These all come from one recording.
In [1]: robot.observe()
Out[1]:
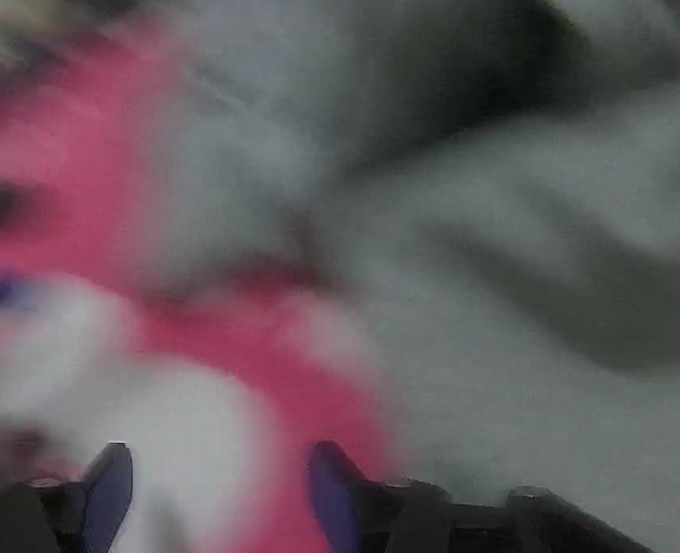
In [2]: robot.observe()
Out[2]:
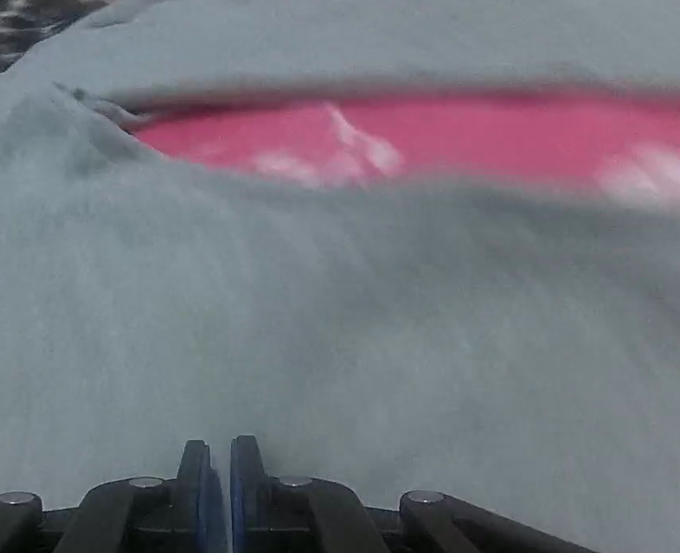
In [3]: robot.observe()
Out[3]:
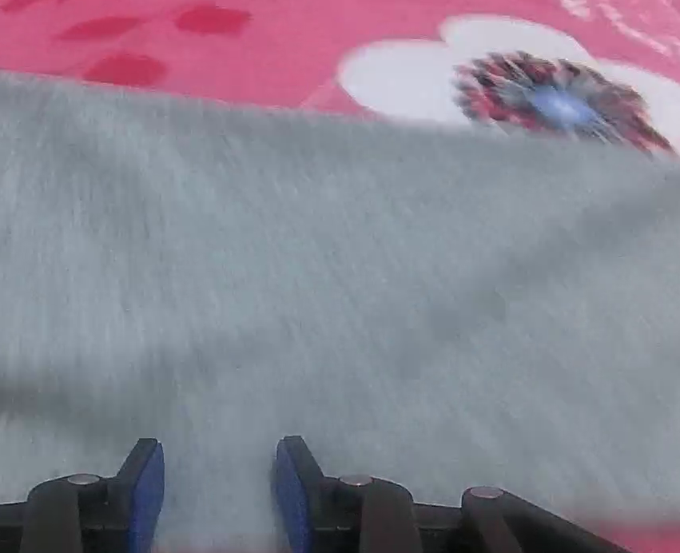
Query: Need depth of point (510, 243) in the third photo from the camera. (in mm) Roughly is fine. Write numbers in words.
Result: Two hundred twenty-nine millimetres
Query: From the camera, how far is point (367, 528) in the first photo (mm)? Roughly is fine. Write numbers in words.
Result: Ninety-one millimetres
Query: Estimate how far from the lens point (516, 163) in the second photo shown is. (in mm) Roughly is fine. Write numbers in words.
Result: Two hundred twenty-two millimetres
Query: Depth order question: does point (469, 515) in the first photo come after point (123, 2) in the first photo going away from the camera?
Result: No
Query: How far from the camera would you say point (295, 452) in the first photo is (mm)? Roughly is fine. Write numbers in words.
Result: Two hundred three millimetres
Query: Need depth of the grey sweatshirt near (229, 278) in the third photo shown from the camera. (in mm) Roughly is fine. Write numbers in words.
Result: Two hundred two millimetres
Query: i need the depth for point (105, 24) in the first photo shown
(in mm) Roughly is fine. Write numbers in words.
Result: Five hundred fifty-two millimetres
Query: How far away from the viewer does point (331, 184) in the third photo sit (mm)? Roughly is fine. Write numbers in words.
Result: Two hundred forty millimetres
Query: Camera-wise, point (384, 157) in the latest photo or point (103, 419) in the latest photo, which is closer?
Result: Point (103, 419) in the latest photo
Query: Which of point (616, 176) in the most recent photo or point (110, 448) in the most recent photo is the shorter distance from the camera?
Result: Point (110, 448) in the most recent photo
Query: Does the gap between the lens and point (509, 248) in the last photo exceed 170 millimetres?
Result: Yes
